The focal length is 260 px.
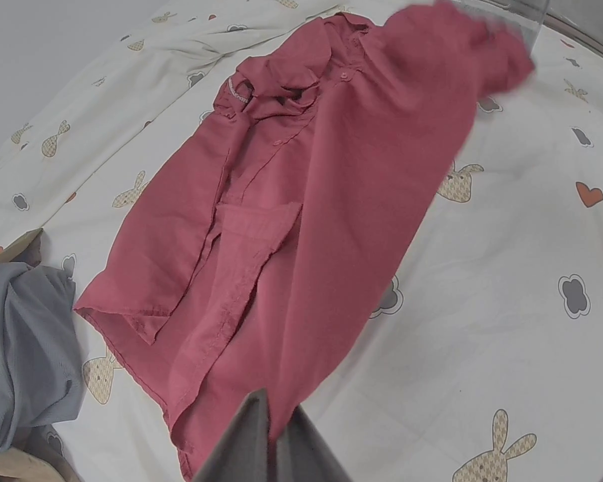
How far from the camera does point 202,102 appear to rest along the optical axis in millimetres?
415

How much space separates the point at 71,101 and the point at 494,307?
3.052 ft

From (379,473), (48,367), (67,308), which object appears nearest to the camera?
(379,473)

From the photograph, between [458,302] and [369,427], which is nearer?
[369,427]

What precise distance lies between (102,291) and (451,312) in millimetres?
327

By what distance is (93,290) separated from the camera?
209 millimetres

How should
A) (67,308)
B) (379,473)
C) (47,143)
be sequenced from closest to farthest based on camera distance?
1. (379,473)
2. (67,308)
3. (47,143)

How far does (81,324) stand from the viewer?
251 mm

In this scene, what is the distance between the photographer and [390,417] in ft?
0.573

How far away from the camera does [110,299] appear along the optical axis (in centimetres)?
20.7

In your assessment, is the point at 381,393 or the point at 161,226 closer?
the point at 381,393

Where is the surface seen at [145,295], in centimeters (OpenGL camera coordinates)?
(-14.9, -5.1, -21.7)

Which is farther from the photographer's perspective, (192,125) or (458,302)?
(192,125)

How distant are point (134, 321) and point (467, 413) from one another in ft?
1.020

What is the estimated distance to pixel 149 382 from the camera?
19.9 centimetres

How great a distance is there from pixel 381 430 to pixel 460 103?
1.070 ft

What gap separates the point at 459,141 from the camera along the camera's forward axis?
254mm

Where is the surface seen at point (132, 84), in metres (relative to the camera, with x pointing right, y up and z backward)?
(-0.313, 0.310, -0.396)

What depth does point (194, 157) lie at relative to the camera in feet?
0.983

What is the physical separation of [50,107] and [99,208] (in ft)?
1.834

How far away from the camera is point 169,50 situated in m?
0.405

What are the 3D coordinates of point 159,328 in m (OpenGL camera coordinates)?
(-0.137, -0.085, -0.221)

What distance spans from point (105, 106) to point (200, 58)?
0.697 feet
